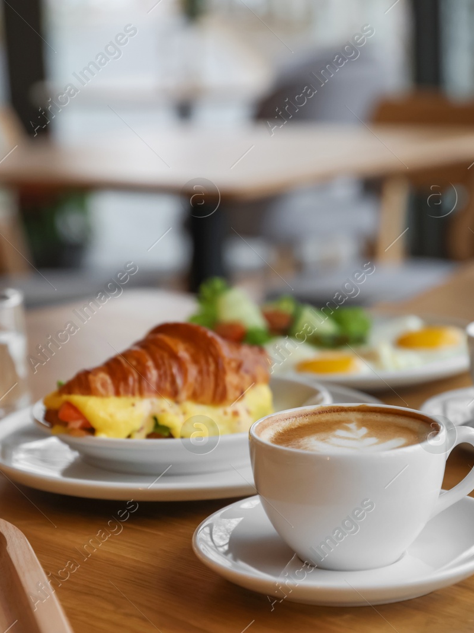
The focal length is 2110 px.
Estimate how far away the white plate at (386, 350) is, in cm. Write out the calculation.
Endpoints: (293, 368), (466, 347)
Real span ≈ 11.7 cm
Apparent span = √((466 − 293)² + (368 − 347)²) = 174 px
Depth = focal length × real span / apparent span = 2110 × 11.7 / 174 = 141.9 cm
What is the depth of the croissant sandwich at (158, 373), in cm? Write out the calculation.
Endpoints: (43, 402), (270, 389)
Real span ≈ 13.6 cm
Apparent span = √((270 − 43)² + (402 − 389)²) = 227 px
Depth = focal length × real span / apparent span = 2110 × 13.6 / 227 = 126.4 cm
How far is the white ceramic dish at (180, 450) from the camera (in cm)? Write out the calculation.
Endpoints: (39, 426), (331, 395)
Real span ≈ 17.2 cm
Apparent span = √((331 − 39)² + (426 − 395)²) = 294 px
Depth = focal length × real span / apparent span = 2110 × 17.2 / 294 = 123.4 cm
